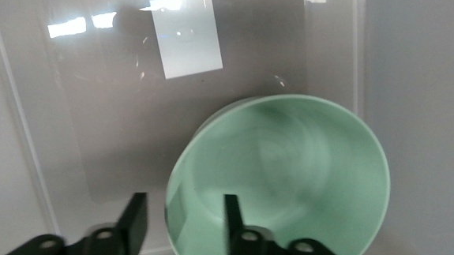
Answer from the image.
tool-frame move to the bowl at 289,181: right 2.7 inches; up 0.3 inches; forward 1.8 inches
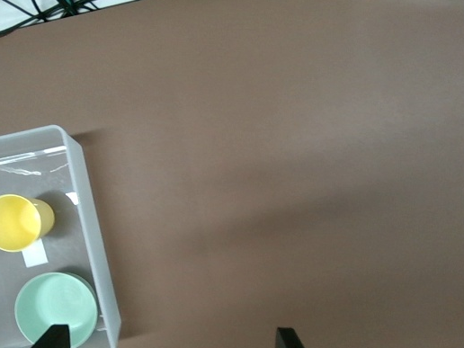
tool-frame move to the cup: left 10.1 inches; up 0.8 inches; forward 13.6 inches
